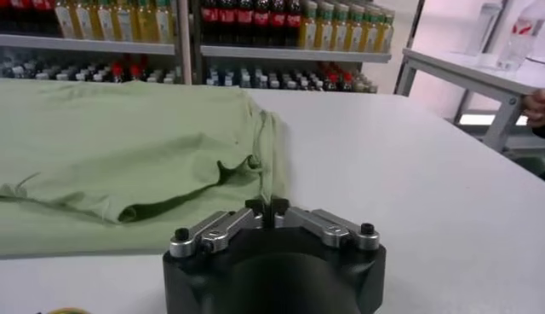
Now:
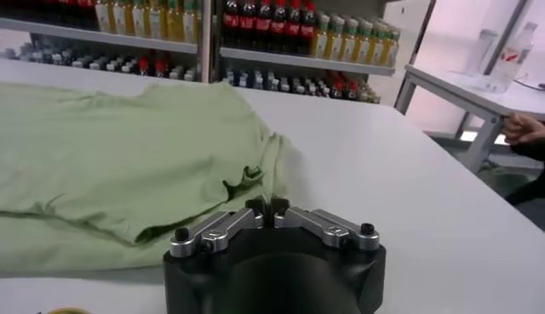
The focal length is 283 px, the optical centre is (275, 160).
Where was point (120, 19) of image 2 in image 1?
[85, 22]
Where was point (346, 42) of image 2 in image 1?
[336, 29]
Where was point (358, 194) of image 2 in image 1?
[401, 230]
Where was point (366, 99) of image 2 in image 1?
[362, 89]
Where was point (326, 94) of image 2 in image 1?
[319, 87]
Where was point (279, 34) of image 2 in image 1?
[264, 26]
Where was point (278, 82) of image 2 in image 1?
[266, 78]
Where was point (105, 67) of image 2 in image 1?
[74, 77]
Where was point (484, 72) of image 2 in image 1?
[483, 52]
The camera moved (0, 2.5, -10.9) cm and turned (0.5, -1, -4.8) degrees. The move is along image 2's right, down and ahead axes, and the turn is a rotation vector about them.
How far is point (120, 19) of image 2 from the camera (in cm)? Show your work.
In image 1: (85, 22)
Lens distortion: small
Corrected for the turn = (85, 22) rotated by (-0.5, 1, 4.8) degrees = (105, 12)
Shift in x = 105 - 120 = -15 px
Pixels from centre = 105 - 275 = -170 px
Depth = (focal length * move right - pixels from centre * move ahead) / shift = (283 * 0 - (-170) * (-10.9)) / (-15) = (0 - 1853) / (-15) = -1853 / (-15) = 123.5 cm
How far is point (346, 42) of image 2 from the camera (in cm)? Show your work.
In image 1: (336, 29)
Lens distortion: small
Corrected for the turn = (336, 29) rotated by (-0.5, 1, 4.8) degrees = (352, 37)
Shift in x = 352 - 346 = 6 px, too small to triangulate
Depth ≈ 136.4 cm
